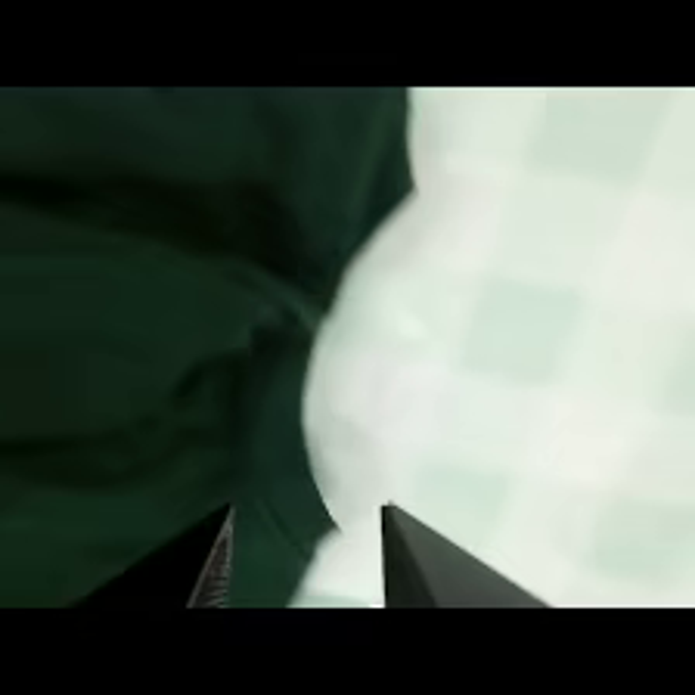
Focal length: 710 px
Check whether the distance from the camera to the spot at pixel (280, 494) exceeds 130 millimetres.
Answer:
yes
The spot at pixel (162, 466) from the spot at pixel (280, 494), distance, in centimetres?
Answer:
~5.2 centimetres
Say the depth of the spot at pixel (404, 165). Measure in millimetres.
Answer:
About 249 millimetres.
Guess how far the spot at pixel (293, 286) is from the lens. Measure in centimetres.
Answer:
About 27.1 centimetres.
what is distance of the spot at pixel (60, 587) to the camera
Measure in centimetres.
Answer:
About 33.7 centimetres from the camera.
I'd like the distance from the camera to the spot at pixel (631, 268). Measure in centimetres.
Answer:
The spot at pixel (631, 268) sits about 26.0 centimetres away.
